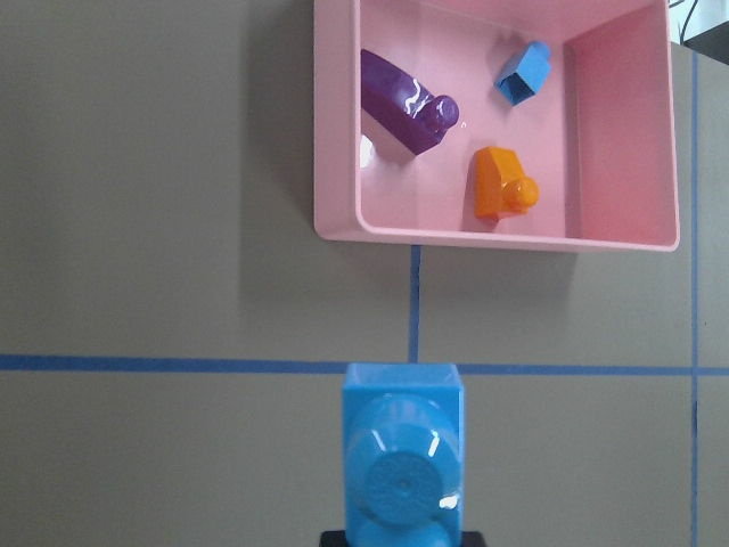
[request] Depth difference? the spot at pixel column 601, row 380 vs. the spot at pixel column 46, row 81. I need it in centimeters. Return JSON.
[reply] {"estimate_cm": 21.1}
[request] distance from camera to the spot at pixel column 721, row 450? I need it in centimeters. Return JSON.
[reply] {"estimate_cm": 64.9}
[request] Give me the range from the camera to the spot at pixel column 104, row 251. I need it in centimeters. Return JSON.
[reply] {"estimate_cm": 36.2}
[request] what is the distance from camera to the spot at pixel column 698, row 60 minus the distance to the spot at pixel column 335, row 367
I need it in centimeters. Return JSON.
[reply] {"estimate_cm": 24.3}
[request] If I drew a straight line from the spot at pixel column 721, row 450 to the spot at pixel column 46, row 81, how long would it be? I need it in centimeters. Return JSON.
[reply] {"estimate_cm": 79.5}
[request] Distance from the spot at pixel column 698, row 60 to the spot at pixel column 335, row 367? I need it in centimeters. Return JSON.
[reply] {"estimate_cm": 62.1}
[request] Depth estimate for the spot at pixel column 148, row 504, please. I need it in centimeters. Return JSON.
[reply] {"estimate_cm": 36.5}
